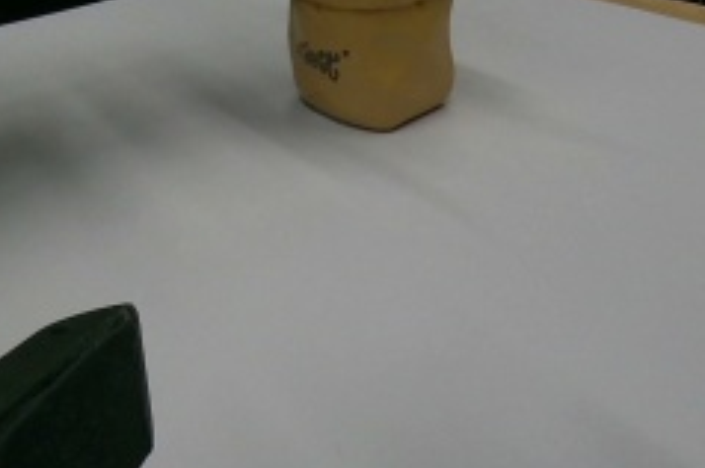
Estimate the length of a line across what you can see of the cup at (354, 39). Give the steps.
Real size ≈ 7.8 cm
Opposite edges: (288, 39), (448, 39)
Size in pixels = 448 - 288 = 160 px
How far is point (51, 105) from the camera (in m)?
0.352
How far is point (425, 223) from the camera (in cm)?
25.3
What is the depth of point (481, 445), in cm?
17.4
